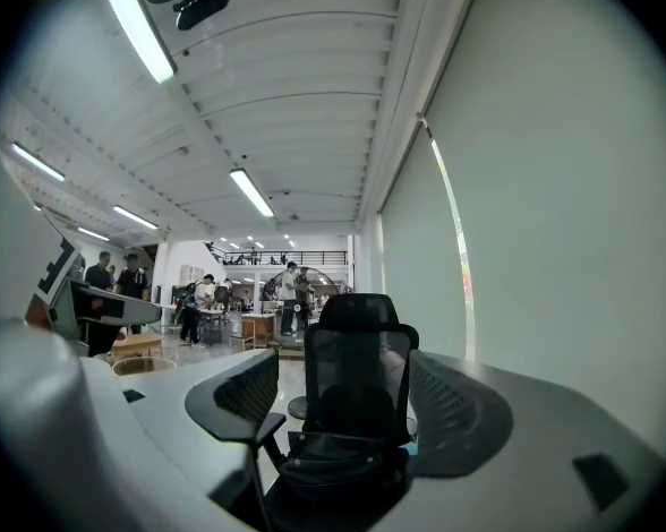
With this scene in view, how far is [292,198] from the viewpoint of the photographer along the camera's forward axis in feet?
10.088

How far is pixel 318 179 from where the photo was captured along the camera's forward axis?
2557 millimetres

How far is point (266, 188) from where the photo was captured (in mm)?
2737

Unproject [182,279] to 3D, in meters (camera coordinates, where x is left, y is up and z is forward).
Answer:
(4.652, -0.395, 4.382)

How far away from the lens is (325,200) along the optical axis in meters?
3.164

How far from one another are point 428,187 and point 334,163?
4.804 feet

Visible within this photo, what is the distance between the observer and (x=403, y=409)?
0.570 m

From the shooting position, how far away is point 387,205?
243.6 centimetres

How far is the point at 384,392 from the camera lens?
2.068 ft

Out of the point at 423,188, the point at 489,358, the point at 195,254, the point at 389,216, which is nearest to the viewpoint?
the point at 489,358

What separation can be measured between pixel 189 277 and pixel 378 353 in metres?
6.004

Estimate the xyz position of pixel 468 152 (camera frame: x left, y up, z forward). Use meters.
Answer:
(-0.779, 0.667, 0.726)

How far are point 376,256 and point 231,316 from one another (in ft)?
13.856

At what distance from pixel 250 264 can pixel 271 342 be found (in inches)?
93.07

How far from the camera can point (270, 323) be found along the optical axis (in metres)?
3.834

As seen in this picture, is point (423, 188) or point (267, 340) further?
point (267, 340)

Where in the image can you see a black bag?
(334, 460)

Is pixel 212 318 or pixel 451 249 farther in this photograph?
pixel 212 318
